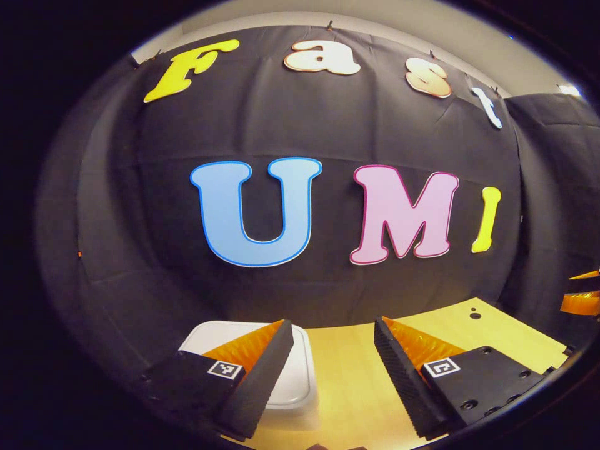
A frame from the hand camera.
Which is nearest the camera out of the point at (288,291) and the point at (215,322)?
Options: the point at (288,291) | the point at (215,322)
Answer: the point at (215,322)
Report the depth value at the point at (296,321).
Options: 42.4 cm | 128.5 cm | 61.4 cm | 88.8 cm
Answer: 61.4 cm
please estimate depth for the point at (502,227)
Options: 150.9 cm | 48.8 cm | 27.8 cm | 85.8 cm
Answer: 48.8 cm
